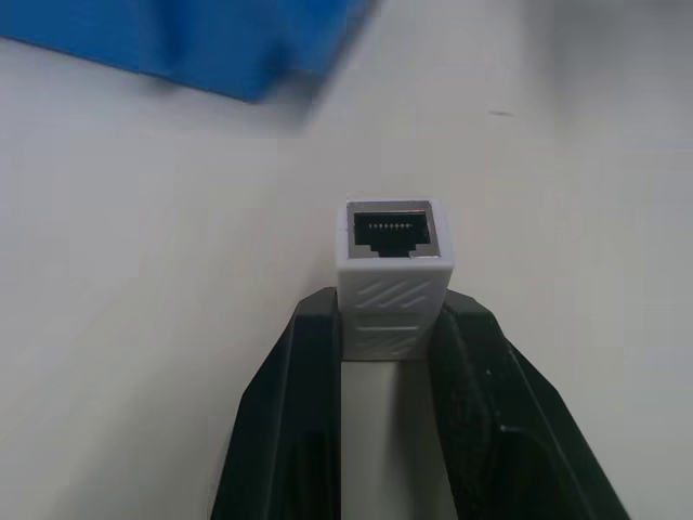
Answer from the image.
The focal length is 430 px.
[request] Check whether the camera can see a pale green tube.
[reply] No.
